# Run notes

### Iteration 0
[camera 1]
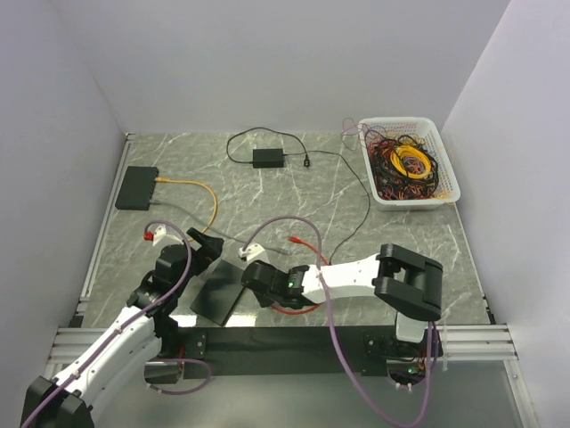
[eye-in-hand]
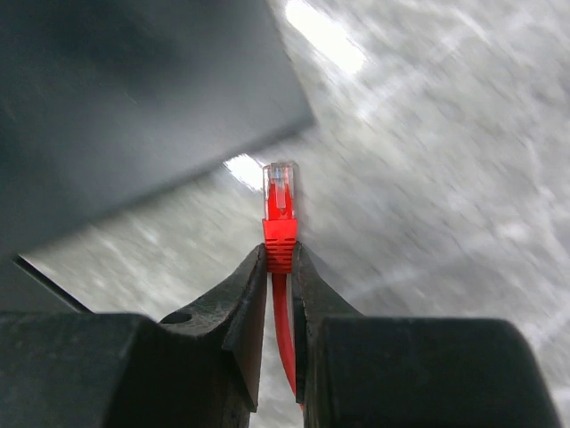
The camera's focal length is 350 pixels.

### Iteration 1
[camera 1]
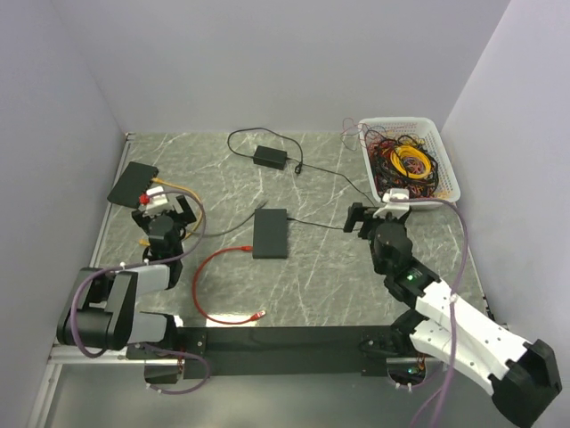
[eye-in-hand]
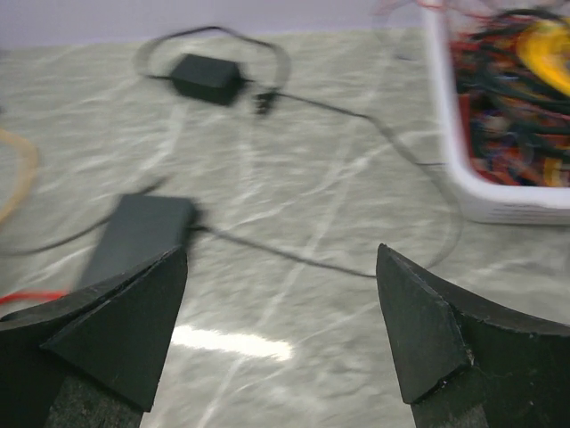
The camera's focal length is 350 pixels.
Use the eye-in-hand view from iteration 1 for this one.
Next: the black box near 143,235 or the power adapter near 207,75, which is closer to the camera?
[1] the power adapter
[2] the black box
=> 2
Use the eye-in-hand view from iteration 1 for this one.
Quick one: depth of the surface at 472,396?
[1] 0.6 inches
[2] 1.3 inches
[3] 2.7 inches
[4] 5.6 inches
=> 3
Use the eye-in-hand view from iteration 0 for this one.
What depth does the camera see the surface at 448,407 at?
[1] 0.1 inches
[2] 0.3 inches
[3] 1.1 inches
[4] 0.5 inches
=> 3
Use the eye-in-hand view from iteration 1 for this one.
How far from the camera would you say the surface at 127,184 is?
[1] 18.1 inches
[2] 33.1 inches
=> 1
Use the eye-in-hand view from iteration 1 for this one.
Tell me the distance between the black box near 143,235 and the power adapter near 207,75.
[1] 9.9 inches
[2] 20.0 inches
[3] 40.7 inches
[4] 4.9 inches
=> 1
